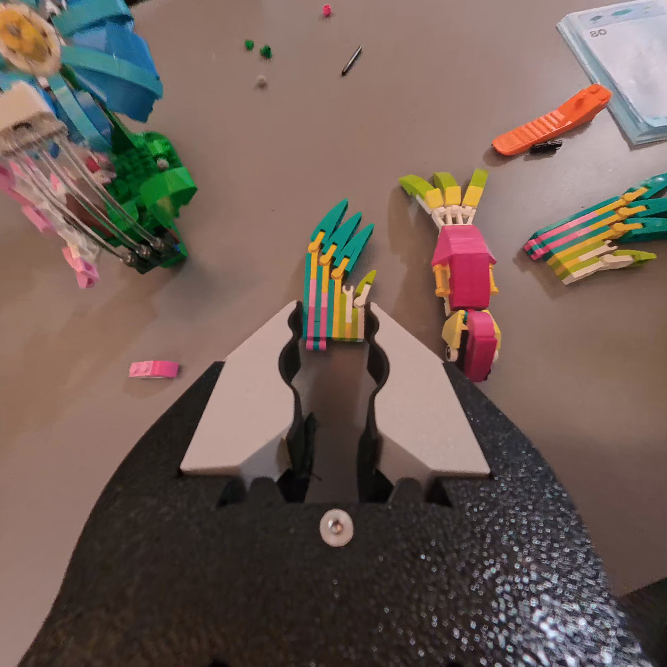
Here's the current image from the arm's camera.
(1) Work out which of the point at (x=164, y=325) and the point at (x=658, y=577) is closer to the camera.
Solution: the point at (x=658, y=577)
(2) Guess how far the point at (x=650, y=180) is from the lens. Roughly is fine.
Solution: 6 inches
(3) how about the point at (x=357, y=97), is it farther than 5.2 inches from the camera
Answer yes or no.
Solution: yes
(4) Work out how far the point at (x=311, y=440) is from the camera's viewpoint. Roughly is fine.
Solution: 5 inches
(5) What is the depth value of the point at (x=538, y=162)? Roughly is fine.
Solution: 7 inches
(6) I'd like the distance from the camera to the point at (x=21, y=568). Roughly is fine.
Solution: 5 inches
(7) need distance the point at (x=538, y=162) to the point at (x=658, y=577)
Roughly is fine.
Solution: 8 inches
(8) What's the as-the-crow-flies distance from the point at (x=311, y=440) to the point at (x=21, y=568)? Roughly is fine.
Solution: 6 inches
